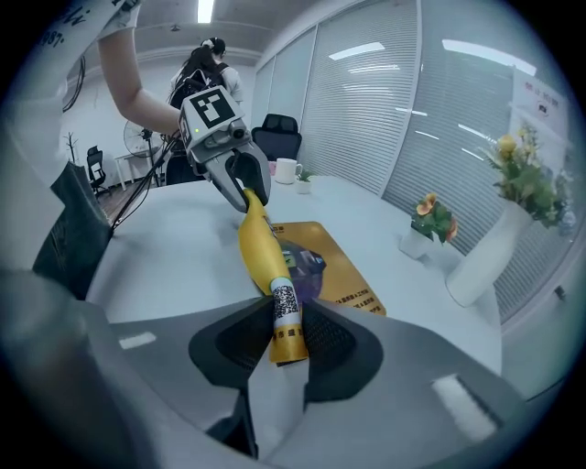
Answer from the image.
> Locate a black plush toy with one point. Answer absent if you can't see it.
absent
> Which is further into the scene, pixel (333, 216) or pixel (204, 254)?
pixel (333, 216)
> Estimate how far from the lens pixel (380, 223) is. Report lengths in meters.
approx. 0.394 m
